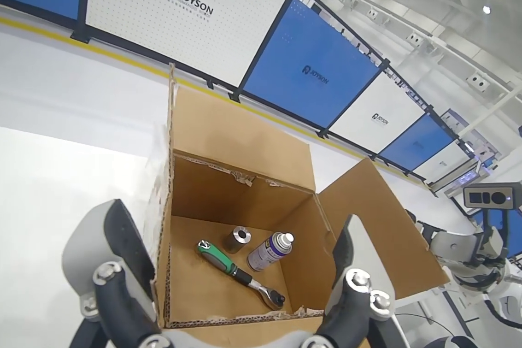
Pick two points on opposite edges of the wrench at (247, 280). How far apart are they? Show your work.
True size ≈ 20.5 cm
Endpoints: (197, 244), (283, 306)
Apparent size = √((283 − 197)² + (306 − 244)²) = 106 px
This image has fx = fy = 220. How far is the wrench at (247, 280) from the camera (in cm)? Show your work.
Distance from the camera = focal length × true size ÷ apparent size = 220 × 20.5 ÷ 106 = 42.5 cm
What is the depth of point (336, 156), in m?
3.04
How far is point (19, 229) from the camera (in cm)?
30.5
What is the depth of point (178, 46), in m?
1.99
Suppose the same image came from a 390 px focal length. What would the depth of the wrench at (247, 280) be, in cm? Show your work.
Distance from the camera = focal length × true size ÷ apparent size = 390 × 20.5 ÷ 106 = 75.4 cm
